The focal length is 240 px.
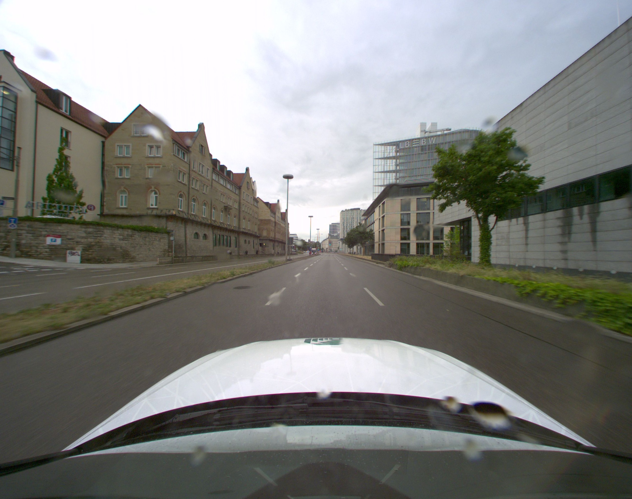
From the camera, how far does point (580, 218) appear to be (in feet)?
44.1

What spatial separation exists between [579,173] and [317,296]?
17.0m

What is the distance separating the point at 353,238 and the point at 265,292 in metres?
71.6

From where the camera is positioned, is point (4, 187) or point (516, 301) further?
point (4, 187)

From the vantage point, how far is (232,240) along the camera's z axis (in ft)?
169

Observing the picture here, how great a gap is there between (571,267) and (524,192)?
211 inches

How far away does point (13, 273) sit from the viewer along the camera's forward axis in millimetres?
13782

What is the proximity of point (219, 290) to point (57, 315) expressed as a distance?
14.5 ft

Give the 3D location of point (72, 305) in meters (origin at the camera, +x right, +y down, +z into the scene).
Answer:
(-6.00, 1.38, 5.73)

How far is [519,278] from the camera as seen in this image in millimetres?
6879

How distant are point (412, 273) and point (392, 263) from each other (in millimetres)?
5111

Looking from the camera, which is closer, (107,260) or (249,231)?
(107,260)

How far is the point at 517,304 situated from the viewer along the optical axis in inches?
236

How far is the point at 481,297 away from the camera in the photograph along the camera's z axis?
23.6ft

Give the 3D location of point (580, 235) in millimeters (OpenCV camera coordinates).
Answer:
(14747, -731, 13382)

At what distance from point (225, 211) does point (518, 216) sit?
45.8 m

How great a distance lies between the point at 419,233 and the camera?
58.4 m

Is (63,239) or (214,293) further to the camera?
(63,239)

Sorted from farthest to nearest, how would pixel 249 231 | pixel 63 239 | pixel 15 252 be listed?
pixel 249 231 > pixel 63 239 > pixel 15 252

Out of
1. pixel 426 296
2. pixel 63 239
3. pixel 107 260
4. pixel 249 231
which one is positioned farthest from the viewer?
pixel 249 231

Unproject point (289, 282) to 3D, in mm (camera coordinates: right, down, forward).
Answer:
(-1483, 1583, 11219)

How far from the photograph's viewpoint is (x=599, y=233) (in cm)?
1247

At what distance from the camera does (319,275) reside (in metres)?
14.0
